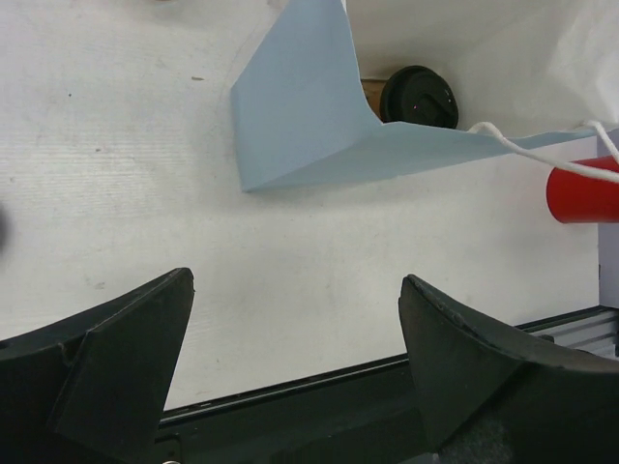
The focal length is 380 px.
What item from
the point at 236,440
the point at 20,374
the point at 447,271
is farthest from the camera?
the point at 447,271

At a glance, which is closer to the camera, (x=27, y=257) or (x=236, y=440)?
(x=27, y=257)

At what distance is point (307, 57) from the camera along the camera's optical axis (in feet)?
0.744

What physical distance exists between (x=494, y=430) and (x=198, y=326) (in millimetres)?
371

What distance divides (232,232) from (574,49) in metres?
0.341

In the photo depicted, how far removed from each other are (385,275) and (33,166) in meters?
0.403

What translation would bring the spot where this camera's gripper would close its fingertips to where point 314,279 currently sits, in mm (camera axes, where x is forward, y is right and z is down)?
(311, 14, 35)

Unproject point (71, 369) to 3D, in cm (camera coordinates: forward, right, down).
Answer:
(7.5, -4.7, 2.6)

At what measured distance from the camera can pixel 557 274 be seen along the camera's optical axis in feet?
2.147

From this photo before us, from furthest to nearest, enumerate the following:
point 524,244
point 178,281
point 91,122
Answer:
point 524,244 > point 91,122 > point 178,281

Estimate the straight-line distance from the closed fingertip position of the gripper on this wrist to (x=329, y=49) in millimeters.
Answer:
126

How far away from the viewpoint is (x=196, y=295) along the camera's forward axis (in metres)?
0.403

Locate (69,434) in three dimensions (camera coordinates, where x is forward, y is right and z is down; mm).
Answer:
(74, -47, 39)

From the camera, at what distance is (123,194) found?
372mm

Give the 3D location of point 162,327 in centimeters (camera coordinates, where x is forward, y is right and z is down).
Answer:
(11.9, -4.6, 2.9)

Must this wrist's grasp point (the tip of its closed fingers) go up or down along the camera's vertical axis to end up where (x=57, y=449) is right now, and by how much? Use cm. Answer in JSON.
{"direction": "down", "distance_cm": 2.5}

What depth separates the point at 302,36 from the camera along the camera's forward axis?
0.227 meters

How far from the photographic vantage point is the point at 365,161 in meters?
0.278

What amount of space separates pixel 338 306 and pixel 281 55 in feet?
1.005

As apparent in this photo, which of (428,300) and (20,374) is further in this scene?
(428,300)

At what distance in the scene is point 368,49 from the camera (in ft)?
1.140

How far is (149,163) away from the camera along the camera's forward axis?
38.1 centimetres

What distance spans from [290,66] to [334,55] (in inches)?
2.59

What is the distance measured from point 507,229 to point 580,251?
202 millimetres

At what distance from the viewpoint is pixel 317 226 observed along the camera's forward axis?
1.509ft

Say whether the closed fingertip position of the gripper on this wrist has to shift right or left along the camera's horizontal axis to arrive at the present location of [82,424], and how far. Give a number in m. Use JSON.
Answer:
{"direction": "left", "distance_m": 0.042}

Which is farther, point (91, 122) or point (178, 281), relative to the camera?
point (91, 122)
